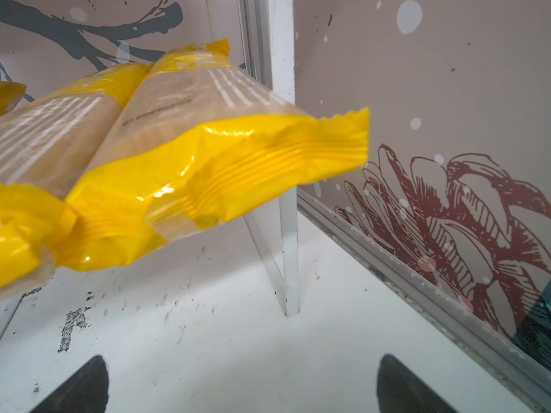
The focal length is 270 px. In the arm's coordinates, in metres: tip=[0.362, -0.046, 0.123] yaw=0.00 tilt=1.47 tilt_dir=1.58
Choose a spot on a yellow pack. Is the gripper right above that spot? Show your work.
Yellow pack: pixel (206, 147)
Going straight down, the gripper lands: below the image
Gap right in the image: about -0.001 m
Gap up in the image: about 0.019 m
Image right, in the arm's axes = (cos(yaw), sin(yaw)) = (cos(0.00), sin(0.00)) = (1.000, 0.000)
Image up, in the arm's axes = (-sin(yaw), cos(yaw)) = (0.000, 1.000)
Move = gap right * image right + gap up * image up = -0.001 * (1.000, 0.000) + 0.019 * (0.000, 1.000) = (-0.001, 0.019) m
Goal = tip + move = (0.362, -0.046) + (-0.001, 0.019) = (0.361, -0.027) m
Distance to move = sqrt((-0.001)^2 + 0.019^2) = 0.019 m
Lined up (within 0.02 m)? 0.019 < 0.02, so yes
